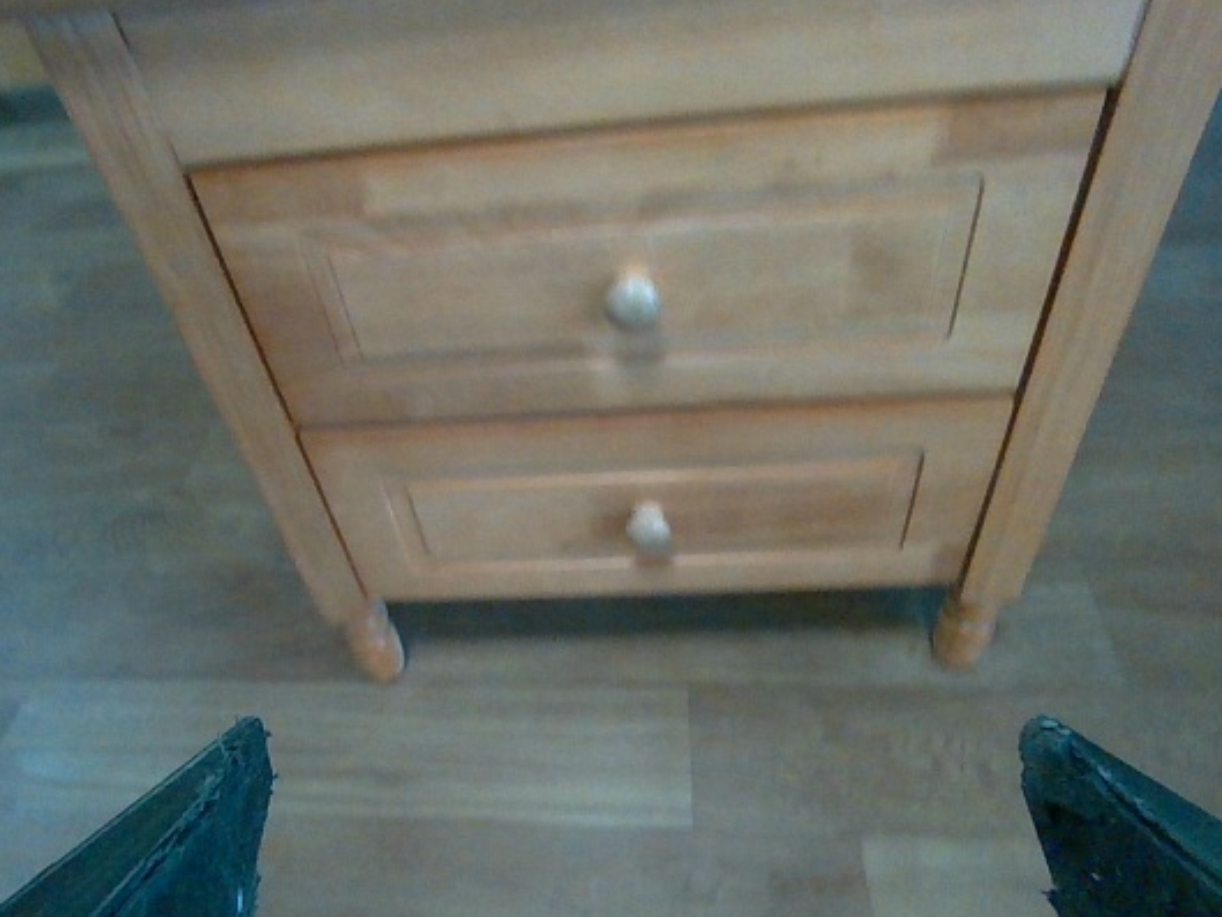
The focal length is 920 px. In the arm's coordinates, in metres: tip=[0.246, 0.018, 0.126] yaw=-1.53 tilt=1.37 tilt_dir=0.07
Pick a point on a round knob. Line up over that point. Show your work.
Round knob: pixel (631, 303)
Spot straight below the gripper: below the picture
Offset right in the picture: about 0.011 m
Offset up in the picture: about 0.317 m
Picture right, in the arm's axes = (cos(yaw), sin(yaw)) = (cos(-1.53), sin(-1.53)) = (0.041, -0.999)
Picture up, in the arm's axes = (-sin(yaw), cos(yaw)) = (0.999, 0.041)
Move = offset right * picture right + offset up * picture up = 0.011 * (0.041, -0.999) + 0.317 * (0.999, 0.041) = (0.317, 0.002) m
Goal = tip + move = (0.246, 0.018) + (0.317, 0.002) = (0.563, 0.020) m
Distance to move = sqrt(0.317^2 + 0.002^2) = 0.317 m
Lined up to begin with (within 0.02 m)? 0.317 >= 0.02, so no
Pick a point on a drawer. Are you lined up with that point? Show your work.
Drawer: pixel (832, 495)
Spot straight below the gripper: below the picture
Offset right in the picture: about 0.115 m
Offset up in the picture: about 0.338 m
Picture right, in the arm's axes = (cos(yaw), sin(yaw)) = (cos(-1.53), sin(-1.53)) = (0.041, -0.999)
Picture up, in the arm's axes = (-sin(yaw), cos(yaw)) = (0.999, 0.041)
Move = offset right * picture right + offset up * picture up = 0.115 * (0.041, -0.999) + 0.338 * (0.999, 0.041) = (0.342, -0.101) m
Goal = tip + move = (0.246, 0.018) + (0.342, -0.101) = (0.588, -0.083) m
Distance to move = sqrt(0.342^2 + (-0.101)^2) = 0.357 m
Lined up (within 0.02 m)? 0.357 >= 0.02, so no
